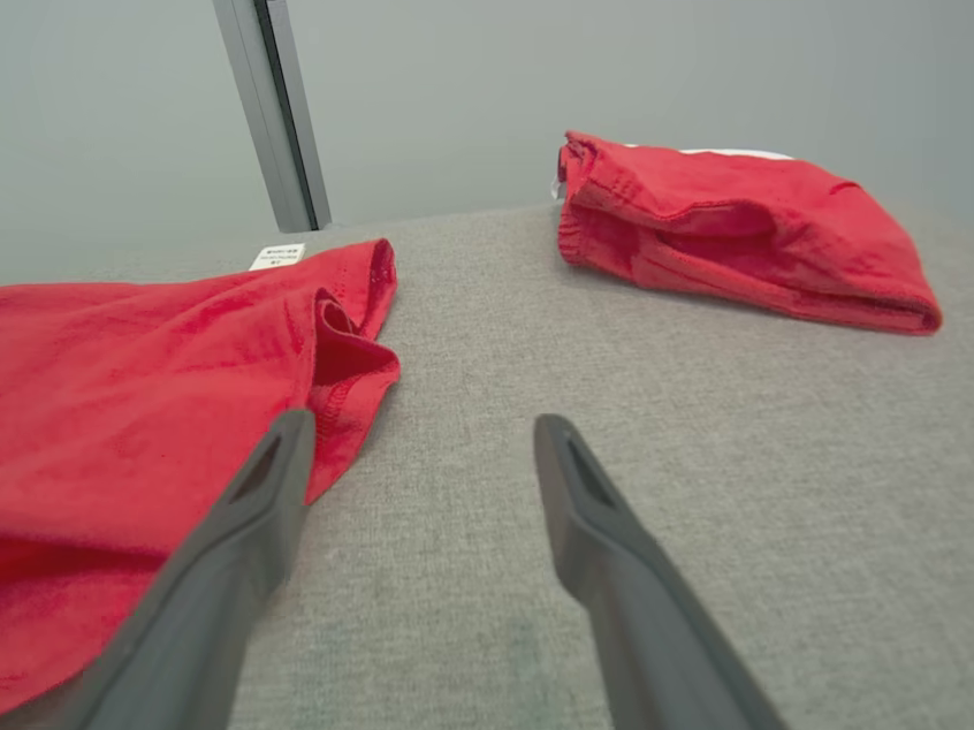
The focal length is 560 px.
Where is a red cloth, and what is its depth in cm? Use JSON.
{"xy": [747, 229], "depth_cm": 22.1}
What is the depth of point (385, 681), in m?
0.133
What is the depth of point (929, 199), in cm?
63.0
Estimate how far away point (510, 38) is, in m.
0.537
